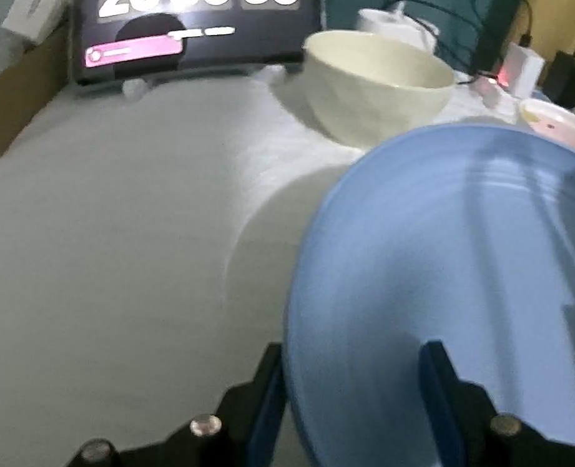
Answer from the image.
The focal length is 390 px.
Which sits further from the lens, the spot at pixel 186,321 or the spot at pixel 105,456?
It would be the spot at pixel 186,321.
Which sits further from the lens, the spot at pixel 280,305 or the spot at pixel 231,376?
It would be the spot at pixel 280,305.
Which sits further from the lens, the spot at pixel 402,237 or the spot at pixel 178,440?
It would be the spot at pixel 402,237.
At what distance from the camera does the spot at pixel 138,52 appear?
Its depth is about 0.300 m.
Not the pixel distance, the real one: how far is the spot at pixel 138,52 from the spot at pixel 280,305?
Best guess: 0.265 m.
